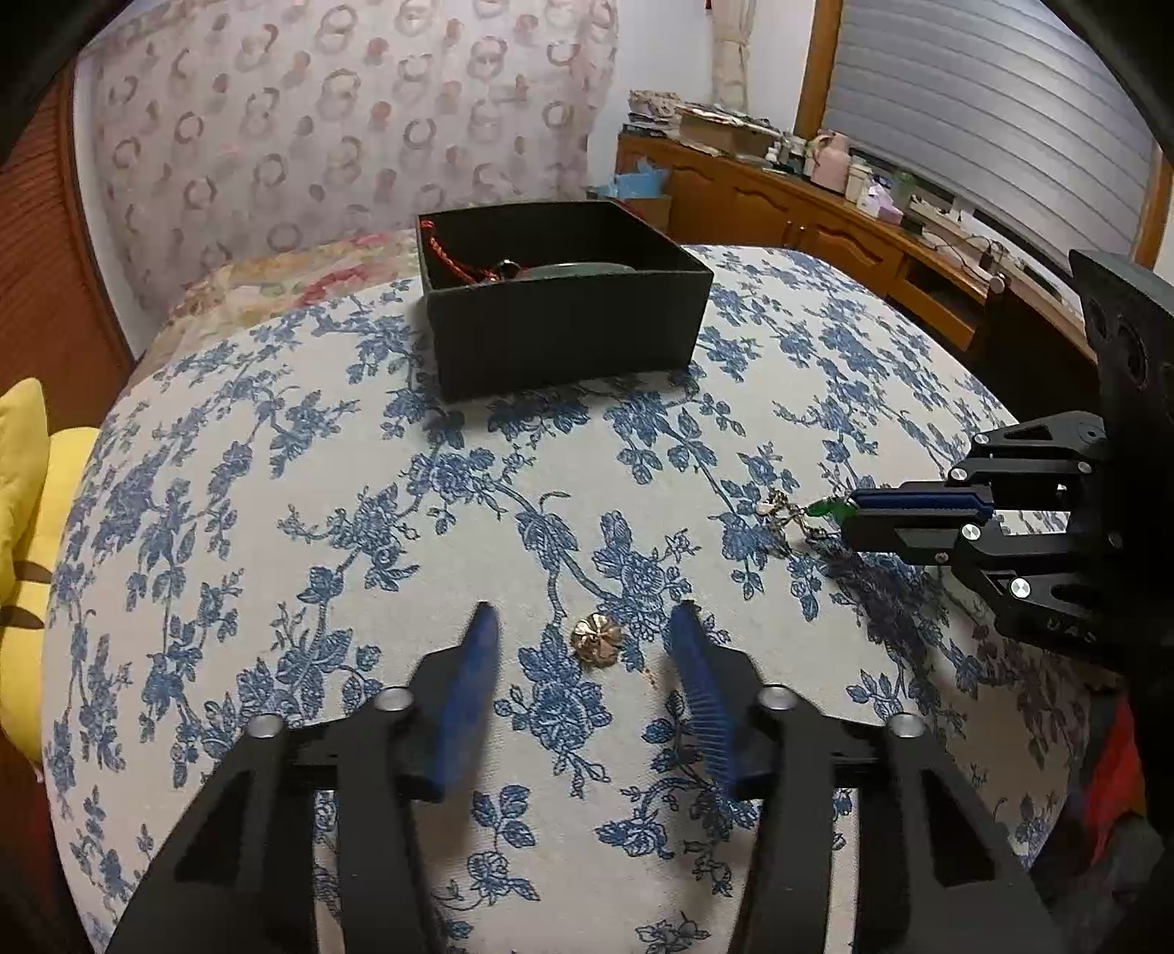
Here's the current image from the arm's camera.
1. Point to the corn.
Not in frame.
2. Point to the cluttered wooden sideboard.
(x=844, y=221)
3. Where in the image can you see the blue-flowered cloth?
(x=294, y=456)
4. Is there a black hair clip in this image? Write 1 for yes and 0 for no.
0
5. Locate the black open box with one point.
(x=566, y=331)
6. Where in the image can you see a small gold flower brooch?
(x=596, y=641)
